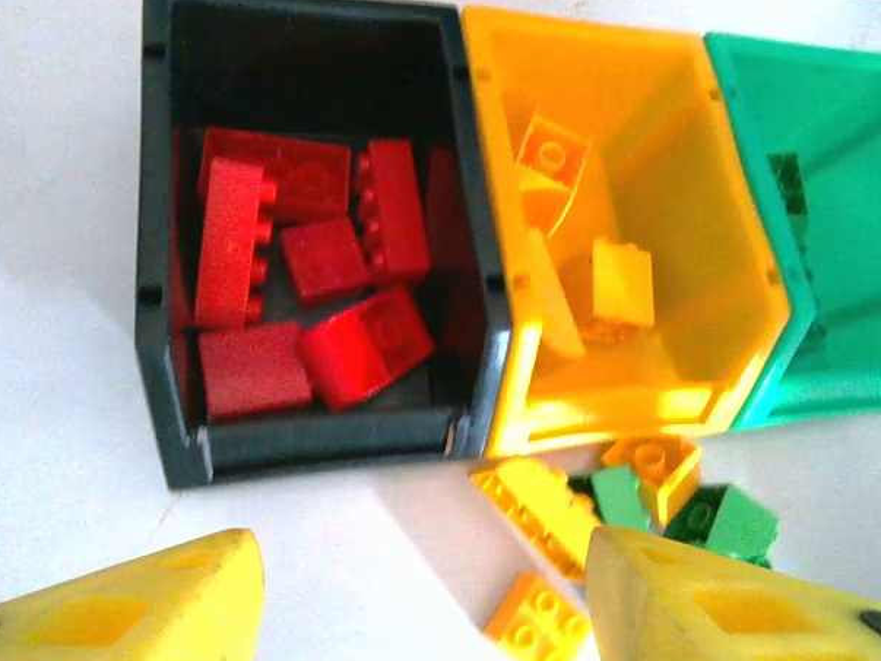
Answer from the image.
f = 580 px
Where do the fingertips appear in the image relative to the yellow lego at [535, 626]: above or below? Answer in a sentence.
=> In the image, the fingertips are above the yellow lego at [535, 626].
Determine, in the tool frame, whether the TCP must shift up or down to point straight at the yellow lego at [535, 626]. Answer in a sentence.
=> To aim directly at the yellow lego at [535, 626], the end effector must shift, in its own frame, down.
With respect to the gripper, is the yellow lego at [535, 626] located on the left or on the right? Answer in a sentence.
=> For the yellow lego at [535, 626], it's right.
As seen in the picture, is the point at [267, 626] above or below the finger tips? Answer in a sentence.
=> The point at [267, 626] appears below the finger tips in the picture.
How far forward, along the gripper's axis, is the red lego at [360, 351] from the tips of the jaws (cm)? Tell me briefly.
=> 13 centimeters more.
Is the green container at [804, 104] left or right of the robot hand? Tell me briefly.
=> Easy: right.
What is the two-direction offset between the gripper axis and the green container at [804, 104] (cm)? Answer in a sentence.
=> It's 21 centimeters right and 6 centimeters up in the gripper's frame.
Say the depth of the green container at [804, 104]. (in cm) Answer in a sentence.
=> It's about 31 centimeters away.
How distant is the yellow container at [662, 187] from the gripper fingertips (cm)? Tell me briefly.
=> Approximately 25 centimeters.
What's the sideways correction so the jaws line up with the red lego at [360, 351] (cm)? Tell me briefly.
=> Best guess: 2 centimeters left.
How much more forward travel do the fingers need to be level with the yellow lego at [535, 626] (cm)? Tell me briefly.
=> About 9 centimeters, forward only.
